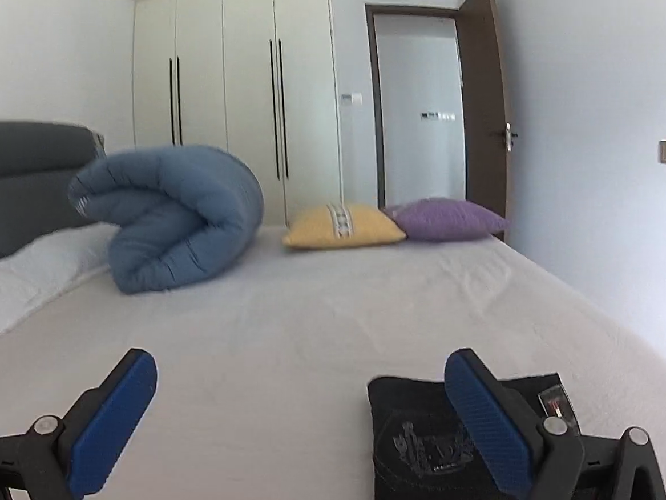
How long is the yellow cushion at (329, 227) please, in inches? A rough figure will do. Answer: about 14 in
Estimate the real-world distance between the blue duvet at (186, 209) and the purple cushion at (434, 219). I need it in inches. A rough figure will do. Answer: about 31 in
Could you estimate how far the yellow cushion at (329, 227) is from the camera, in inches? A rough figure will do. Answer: about 45 in
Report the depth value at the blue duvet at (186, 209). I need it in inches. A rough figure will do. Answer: about 37 in
